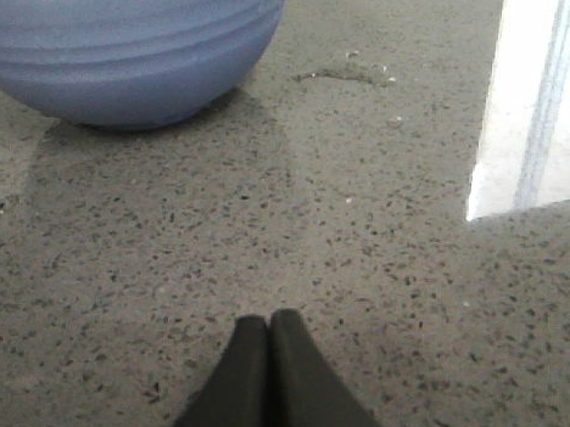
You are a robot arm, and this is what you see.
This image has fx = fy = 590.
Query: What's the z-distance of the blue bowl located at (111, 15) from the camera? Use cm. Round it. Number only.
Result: 18
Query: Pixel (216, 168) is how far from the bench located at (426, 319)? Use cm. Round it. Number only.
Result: 10
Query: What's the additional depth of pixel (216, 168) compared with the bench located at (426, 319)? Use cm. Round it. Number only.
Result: 6
